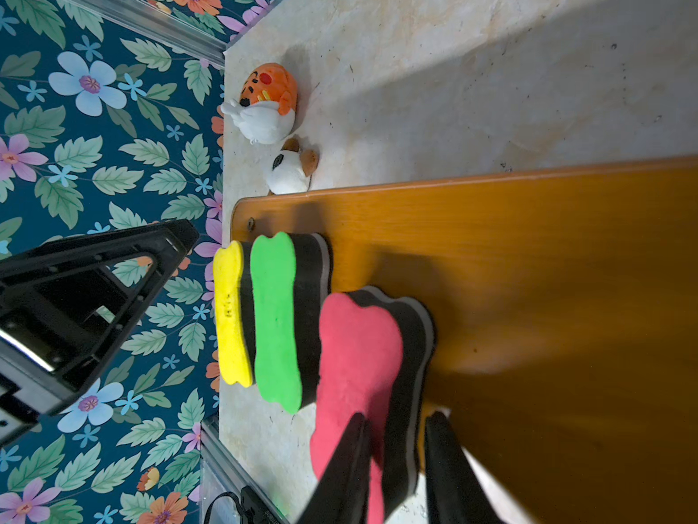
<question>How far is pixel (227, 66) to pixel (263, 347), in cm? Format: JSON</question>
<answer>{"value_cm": 62.3}</answer>
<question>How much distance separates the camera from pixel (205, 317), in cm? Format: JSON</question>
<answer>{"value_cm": 72.0}</answer>
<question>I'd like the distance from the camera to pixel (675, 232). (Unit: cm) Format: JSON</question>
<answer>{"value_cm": 5.3}</answer>
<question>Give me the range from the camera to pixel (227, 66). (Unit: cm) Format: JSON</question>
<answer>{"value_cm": 60.0}</answer>
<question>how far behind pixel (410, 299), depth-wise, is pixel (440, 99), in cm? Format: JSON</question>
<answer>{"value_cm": 15.2}</answer>
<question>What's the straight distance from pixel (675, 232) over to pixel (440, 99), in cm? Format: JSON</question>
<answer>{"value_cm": 23.9}</answer>
